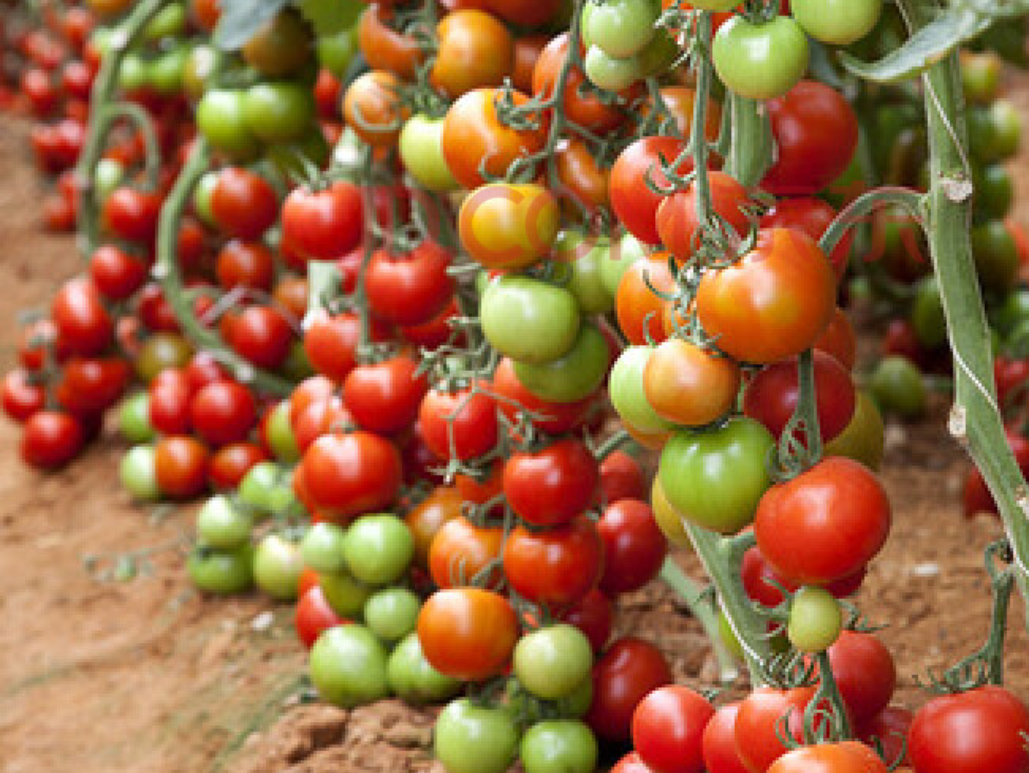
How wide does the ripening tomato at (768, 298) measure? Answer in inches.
2.6 inches
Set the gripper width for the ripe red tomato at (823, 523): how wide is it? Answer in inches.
2.6 inches
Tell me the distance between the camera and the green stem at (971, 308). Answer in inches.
45.5 inches
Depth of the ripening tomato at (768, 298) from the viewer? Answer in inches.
45.0 inches
